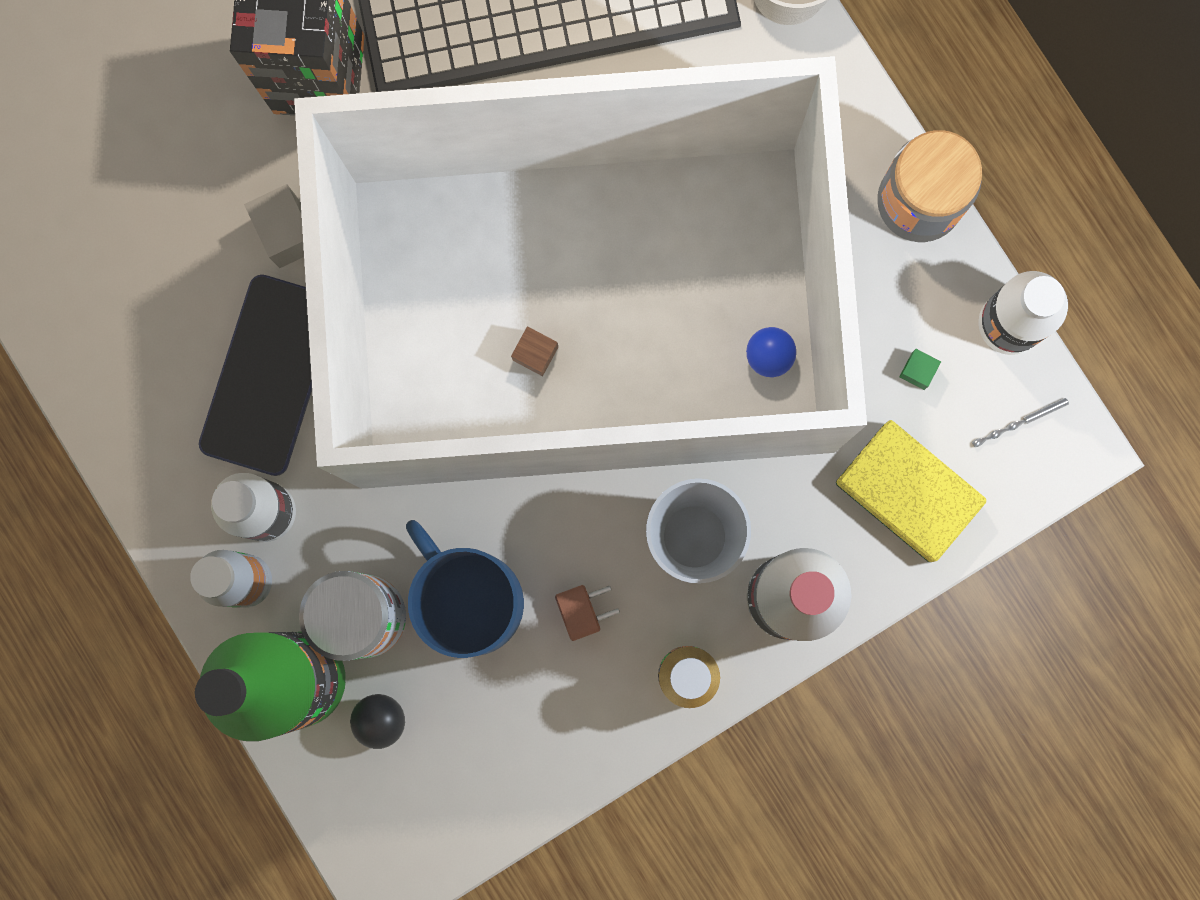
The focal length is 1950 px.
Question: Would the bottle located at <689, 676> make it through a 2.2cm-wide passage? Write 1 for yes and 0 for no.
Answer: 0

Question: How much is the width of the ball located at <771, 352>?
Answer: Around 4cm.

